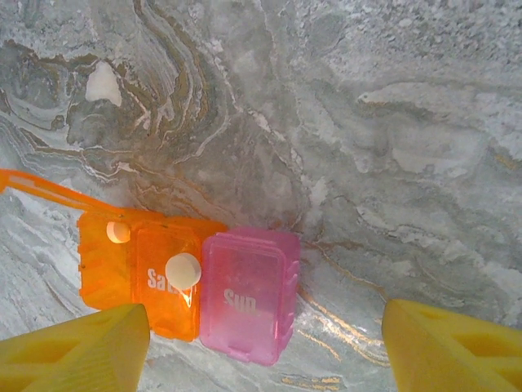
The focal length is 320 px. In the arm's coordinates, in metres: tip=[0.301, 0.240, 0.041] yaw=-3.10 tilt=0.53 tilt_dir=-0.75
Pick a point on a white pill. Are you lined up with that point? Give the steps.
White pill: at (182, 269)
Going straight down, the gripper lands at: (269, 312)
Error right in the image ≈ -0.026 m
Error up in the image ≈ 0.013 m
Image right, in the arm's axes = (cos(yaw), sin(yaw)) = (cos(-3.10), sin(-3.10)) = (-0.999, -0.042)
Image up, in the arm's axes = (-sin(yaw), cos(yaw)) = (0.042, -0.999)
Move = error right · image right + error up · image up = -0.026 · (-0.999, -0.042) + 0.013 · (0.042, -0.999) = (0.027, -0.012) m
Goal = tip + move = (0.301, 0.240) + (0.027, -0.012) = (0.328, 0.228) m
Distance to move = √(0.027² + (-0.012)²) = 0.030 m
Lined up (within 0.02 m)? 0.030 ≥ 0.02, so no
